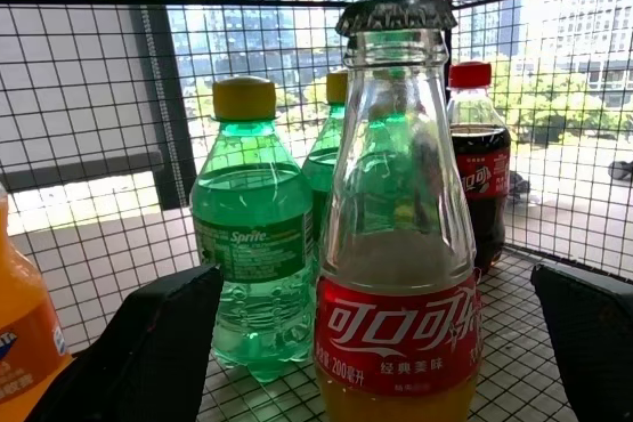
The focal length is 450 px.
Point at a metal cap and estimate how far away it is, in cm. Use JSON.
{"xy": [396, 18], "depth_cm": 11.4}
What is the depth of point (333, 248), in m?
0.132
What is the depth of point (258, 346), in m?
0.242
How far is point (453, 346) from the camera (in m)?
0.134
